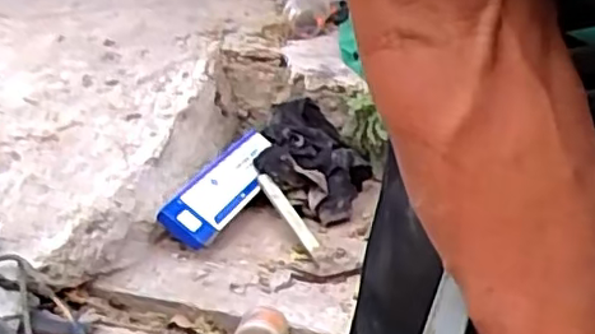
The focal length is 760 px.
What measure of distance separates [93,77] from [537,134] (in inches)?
62.06

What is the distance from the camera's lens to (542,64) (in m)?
0.33

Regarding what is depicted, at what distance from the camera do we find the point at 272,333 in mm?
1218

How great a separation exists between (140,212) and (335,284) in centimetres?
38.7

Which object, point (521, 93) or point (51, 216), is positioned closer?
point (521, 93)

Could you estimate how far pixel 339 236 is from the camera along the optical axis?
1497 mm

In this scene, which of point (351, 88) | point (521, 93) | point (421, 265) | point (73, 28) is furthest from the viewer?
point (73, 28)

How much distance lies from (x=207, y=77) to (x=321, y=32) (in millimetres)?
321

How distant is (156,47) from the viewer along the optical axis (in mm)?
1910

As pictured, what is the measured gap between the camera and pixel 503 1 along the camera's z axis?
1.053 ft

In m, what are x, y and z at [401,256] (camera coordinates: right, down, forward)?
(0.086, 0.073, 0.611)

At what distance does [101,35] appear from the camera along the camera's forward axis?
196.4 cm

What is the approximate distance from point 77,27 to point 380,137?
2.887 feet

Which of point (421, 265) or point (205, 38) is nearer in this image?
point (421, 265)

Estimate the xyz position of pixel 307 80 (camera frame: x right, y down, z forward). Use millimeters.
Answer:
(26, -195, 1753)

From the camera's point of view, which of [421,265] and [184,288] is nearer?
[421,265]

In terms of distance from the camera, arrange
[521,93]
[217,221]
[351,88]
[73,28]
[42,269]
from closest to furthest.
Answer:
1. [521,93]
2. [42,269]
3. [217,221]
4. [351,88]
5. [73,28]

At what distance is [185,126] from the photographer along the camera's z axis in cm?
160.7

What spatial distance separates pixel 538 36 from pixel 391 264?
324 millimetres

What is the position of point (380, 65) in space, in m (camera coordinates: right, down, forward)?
(0.038, -0.046, 0.344)

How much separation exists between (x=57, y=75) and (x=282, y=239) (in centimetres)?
68.5

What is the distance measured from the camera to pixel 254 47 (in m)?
1.86

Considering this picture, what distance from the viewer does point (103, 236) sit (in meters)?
1.36
